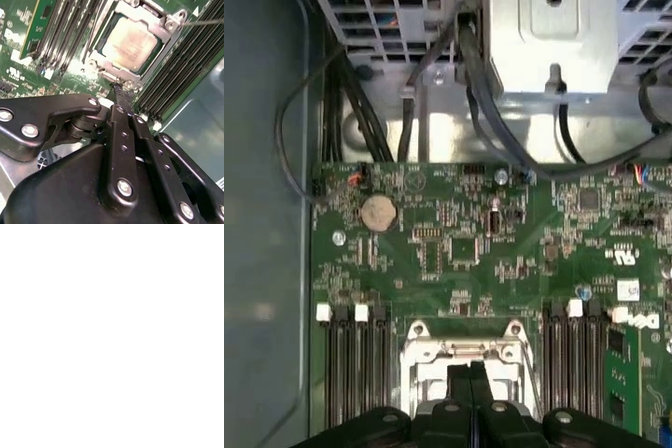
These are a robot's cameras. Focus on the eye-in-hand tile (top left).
In camera coordinates, the thin locking lever at pixel (219, 19) has a depth of 174 mm.
The cpu cover at pixel (166, 34) and pixel (214, 153) sit about 114 mm from each other.
Pixel (29, 47) lies at roughly 163 mm from the camera.
Straight-line distance, pixel (29, 47) to the thin locking lever at pixel (219, 19): 176 mm.
Looking through the camera, pixel (214, 153) is about 157 mm away.
Along the optical axis, pixel (46, 52) lies beyond pixel (93, 121) by 67 mm.
Taking depth into account, pixel (93, 121) and pixel (89, 27) are 105 mm apart.
